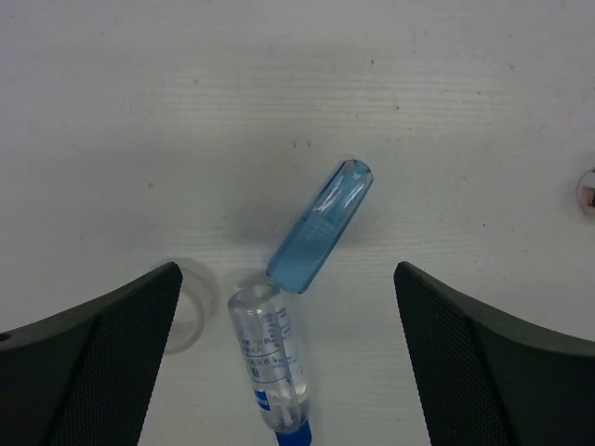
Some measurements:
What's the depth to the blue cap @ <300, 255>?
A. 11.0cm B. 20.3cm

B

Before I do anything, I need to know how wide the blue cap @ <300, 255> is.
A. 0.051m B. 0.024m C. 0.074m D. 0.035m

B

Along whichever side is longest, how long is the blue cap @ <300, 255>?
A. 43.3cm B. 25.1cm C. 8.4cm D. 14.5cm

C

